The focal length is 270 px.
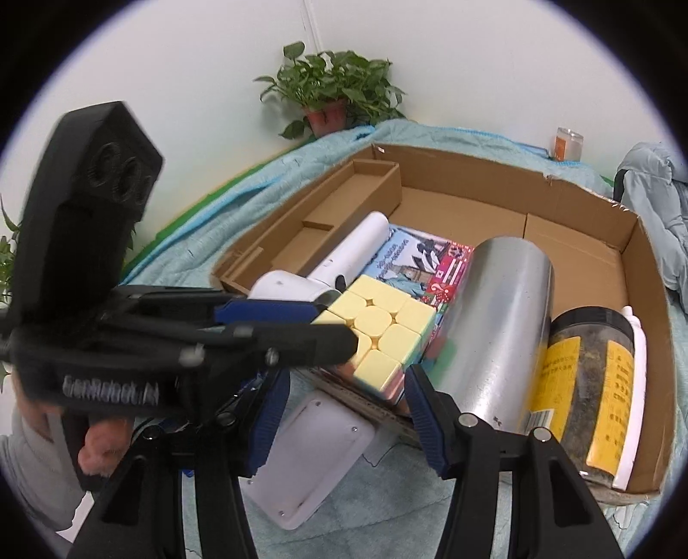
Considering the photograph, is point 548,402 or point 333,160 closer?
point 548,402

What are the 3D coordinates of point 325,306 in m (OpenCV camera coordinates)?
(-0.013, 0.006, 0.174)

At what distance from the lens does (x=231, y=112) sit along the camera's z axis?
2.074ft

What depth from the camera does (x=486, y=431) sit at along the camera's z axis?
2.58 inches

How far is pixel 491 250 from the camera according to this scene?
0.181 metres

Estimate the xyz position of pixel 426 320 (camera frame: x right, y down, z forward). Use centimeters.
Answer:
(4.5, 1.3, 14.3)

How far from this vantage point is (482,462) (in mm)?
54

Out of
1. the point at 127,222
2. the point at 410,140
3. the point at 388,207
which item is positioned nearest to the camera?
the point at 127,222

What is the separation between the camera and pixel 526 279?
0.496ft

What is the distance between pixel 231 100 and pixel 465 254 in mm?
833

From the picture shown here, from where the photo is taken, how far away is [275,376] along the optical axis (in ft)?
0.323

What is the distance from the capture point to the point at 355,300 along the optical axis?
0.163m

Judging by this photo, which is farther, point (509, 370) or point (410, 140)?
point (410, 140)

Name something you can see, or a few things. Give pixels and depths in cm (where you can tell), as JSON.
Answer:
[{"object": "cube", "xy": [379, 331], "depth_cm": 14.5}, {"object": "white bottle", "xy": [637, 406]}, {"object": "potted plant", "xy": [331, 94], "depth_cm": 56.1}, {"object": "yellow-labelled jar", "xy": [589, 374]}, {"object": "box", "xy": [473, 168], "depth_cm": 32.5}]

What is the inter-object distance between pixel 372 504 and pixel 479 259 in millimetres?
204

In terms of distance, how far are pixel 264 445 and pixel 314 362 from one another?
38mm

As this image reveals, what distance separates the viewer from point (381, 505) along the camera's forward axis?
148 mm

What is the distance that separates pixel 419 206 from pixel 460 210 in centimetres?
6.3
